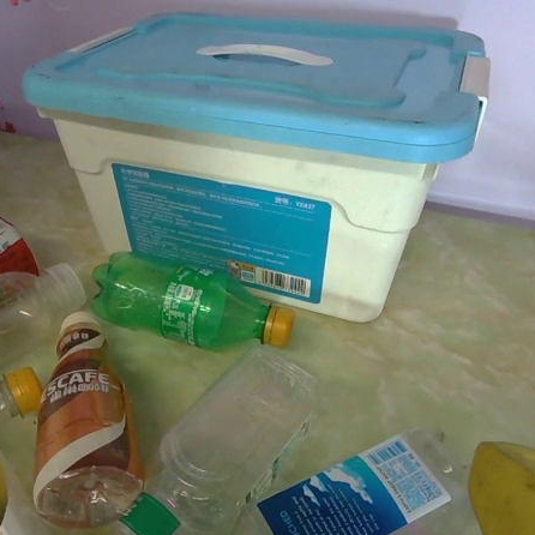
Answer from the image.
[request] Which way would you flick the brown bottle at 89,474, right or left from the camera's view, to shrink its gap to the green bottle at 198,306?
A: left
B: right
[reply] B
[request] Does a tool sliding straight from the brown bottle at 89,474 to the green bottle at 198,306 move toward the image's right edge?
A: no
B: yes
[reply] B
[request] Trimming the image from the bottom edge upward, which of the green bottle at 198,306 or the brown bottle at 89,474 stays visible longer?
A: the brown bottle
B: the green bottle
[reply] B
